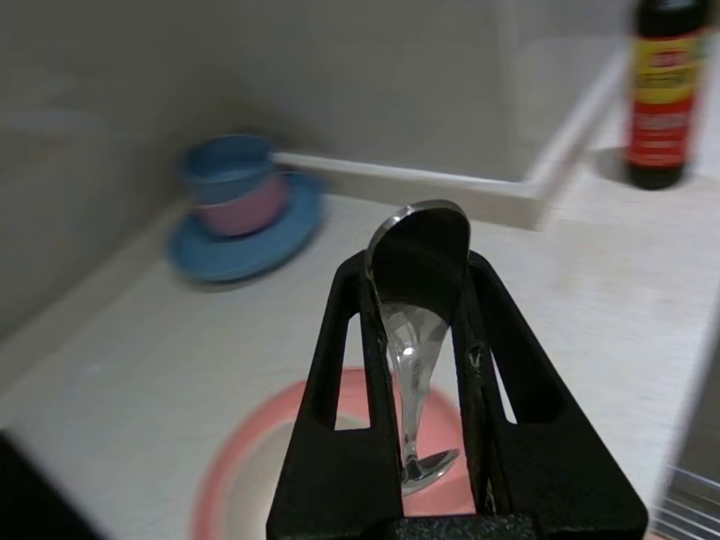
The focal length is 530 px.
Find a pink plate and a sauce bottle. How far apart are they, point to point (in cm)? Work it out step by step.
Pink plate: at (246, 463), depth ~ 40.0 cm
Sauce bottle: at (661, 87), depth ~ 45.3 cm
Offset across the image ~ 46.0 cm
Depth offset = 45.3 - 40.0 = 5.3 cm
Distance = sqrt(offset across the image**2 + depth offset**2) = sqrt(46.0**2 + 5.3**2) = 46.3 cm
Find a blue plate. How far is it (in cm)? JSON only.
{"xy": [246, 242], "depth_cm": 64.2}
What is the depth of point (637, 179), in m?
0.54
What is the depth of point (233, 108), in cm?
70.5
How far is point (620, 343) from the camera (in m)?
0.41
